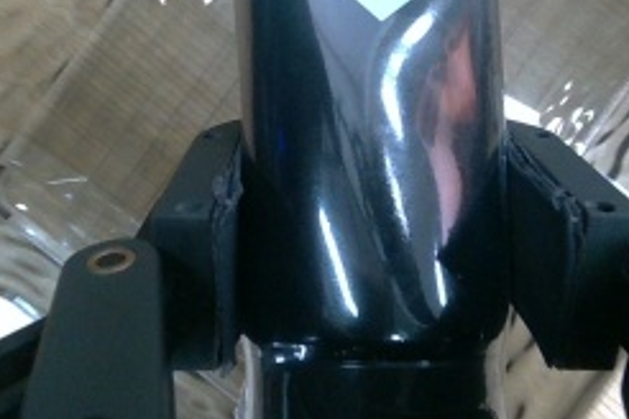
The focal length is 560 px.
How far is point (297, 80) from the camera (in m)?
0.08
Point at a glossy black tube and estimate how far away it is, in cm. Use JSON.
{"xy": [372, 243], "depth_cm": 7.5}
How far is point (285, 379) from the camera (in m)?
0.08
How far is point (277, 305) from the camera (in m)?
0.08
